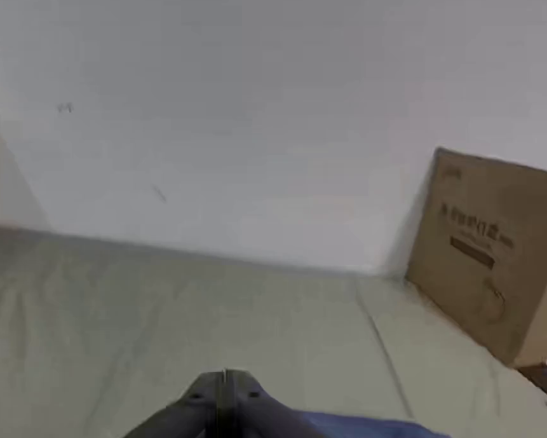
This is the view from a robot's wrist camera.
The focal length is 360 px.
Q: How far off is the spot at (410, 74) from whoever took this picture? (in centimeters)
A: 113.6 cm.
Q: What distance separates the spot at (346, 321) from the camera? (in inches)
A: 34.1 in.
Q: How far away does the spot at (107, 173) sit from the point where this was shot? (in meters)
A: 1.020 m.
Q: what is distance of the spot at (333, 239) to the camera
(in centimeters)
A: 123.2 cm.
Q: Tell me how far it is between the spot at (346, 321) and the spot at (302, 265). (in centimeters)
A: 37.4 cm.
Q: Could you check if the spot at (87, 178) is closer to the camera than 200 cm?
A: Yes.
